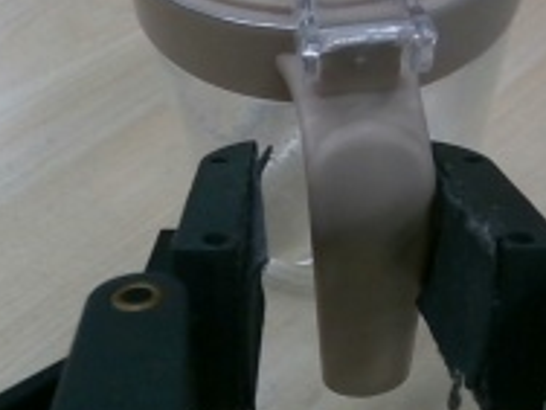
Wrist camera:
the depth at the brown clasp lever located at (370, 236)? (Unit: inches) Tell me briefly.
I'd say 3.5 in.

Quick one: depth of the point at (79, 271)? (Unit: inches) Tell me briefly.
Roughly 7.2 in from the viewpoint.

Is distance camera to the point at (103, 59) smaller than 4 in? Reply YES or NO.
NO

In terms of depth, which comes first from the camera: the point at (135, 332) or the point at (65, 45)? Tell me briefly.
The point at (135, 332) is nearer.

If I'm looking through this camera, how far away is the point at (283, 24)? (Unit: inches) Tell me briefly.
About 3.8 in.

